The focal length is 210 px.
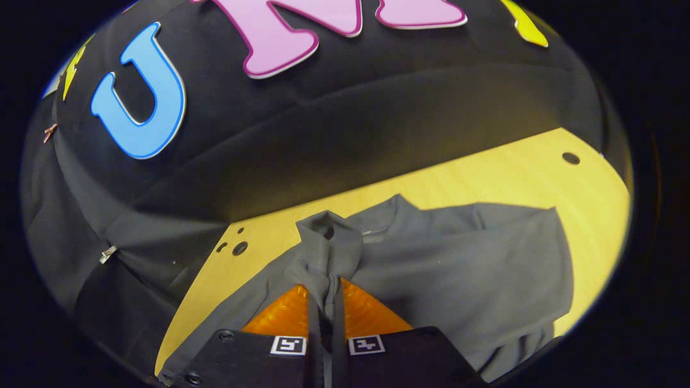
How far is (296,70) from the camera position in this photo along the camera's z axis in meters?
0.254

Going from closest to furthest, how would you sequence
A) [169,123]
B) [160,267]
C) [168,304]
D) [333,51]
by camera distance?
[333,51] → [169,123] → [168,304] → [160,267]

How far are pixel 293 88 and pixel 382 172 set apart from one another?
27.0cm

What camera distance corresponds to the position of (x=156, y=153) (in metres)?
0.295

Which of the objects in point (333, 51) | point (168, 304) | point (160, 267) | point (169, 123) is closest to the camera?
point (333, 51)

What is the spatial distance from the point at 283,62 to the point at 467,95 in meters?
0.327

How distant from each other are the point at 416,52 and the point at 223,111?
13.60 inches

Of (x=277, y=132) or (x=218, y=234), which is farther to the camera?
(x=218, y=234)

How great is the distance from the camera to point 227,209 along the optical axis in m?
0.503

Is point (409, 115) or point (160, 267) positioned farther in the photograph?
point (160, 267)

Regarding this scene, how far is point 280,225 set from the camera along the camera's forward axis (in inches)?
19.31

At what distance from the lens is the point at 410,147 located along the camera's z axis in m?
0.392

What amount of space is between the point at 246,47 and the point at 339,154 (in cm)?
28.4

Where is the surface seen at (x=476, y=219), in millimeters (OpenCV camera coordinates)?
(217, 46, 285)

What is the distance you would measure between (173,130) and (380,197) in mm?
465

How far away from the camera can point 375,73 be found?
27.0 centimetres

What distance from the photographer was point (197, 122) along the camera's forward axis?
291 millimetres

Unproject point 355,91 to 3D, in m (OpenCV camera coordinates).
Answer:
(0.021, -0.187, 0.294)

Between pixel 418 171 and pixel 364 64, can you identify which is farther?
pixel 418 171

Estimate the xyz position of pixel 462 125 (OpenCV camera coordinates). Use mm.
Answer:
(242, -156, 348)

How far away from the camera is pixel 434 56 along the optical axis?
238 millimetres

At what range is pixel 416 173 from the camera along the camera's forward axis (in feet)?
1.531

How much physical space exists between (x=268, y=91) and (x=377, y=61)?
0.592 feet
